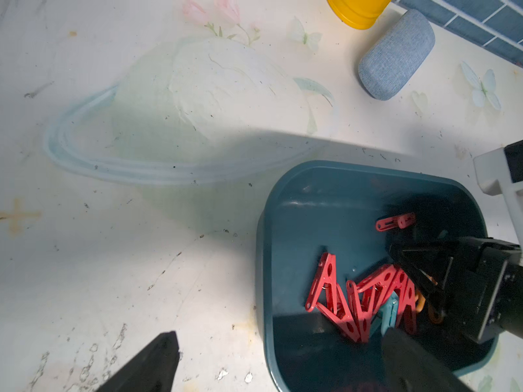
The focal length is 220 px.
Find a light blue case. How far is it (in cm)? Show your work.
Position in the image: (394, 59)
Opposite edges: (379, 39), (415, 71)
Apparent size = sqrt((415 - 379)^2 + (71 - 39)^2) = 48 px
Actual size: about 6.0 cm
Distance = focal length * actual size / apparent size = 220 * 6.0 / 48 = 27.5 cm
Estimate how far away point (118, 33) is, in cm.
19.5
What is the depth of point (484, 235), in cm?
22.4
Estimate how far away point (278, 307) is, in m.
0.20
